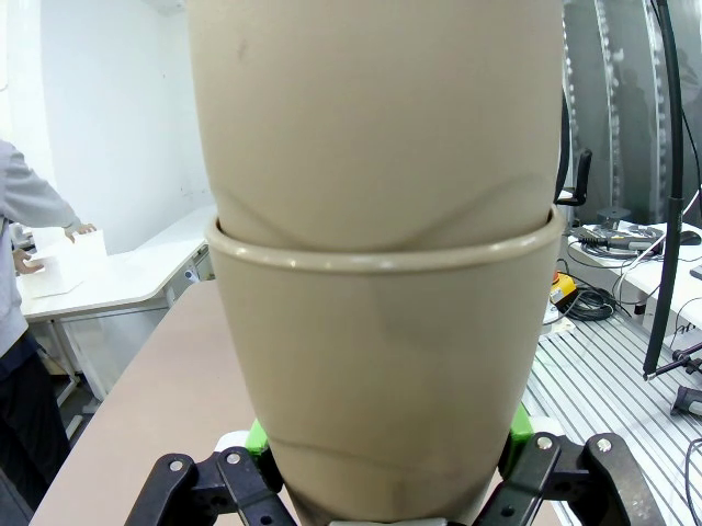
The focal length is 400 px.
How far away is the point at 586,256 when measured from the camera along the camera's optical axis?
38.70 inches

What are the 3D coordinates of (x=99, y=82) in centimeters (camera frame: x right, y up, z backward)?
(-151.8, 113.2, -186.4)

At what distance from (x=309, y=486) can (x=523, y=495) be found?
0.052 metres

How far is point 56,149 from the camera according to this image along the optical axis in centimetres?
149.2

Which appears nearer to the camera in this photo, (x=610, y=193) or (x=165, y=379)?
(x=165, y=379)

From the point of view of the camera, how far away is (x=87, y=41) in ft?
5.536

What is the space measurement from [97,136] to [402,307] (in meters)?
2.463

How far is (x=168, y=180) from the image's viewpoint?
2902 millimetres

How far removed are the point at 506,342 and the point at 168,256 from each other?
4.869 feet

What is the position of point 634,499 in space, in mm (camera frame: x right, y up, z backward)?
(63, -51, -61)

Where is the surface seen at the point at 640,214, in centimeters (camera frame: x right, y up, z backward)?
(274.2, 53.9, -306.7)

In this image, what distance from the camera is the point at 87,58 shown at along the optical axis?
5.594 ft

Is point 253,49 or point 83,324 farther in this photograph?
point 83,324

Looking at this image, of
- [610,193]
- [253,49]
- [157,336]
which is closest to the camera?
[253,49]

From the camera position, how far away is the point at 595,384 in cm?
64.2

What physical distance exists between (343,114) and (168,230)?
229.8cm

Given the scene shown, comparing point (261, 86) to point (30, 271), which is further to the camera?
point (30, 271)

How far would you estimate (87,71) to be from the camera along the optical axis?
1723 millimetres

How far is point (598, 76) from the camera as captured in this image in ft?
10.119

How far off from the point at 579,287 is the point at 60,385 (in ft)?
9.891

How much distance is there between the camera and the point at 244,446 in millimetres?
101

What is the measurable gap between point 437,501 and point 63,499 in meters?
0.524

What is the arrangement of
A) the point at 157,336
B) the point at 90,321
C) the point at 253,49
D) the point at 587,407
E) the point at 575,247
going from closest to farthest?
1. the point at 253,49
2. the point at 587,407
3. the point at 157,336
4. the point at 575,247
5. the point at 90,321
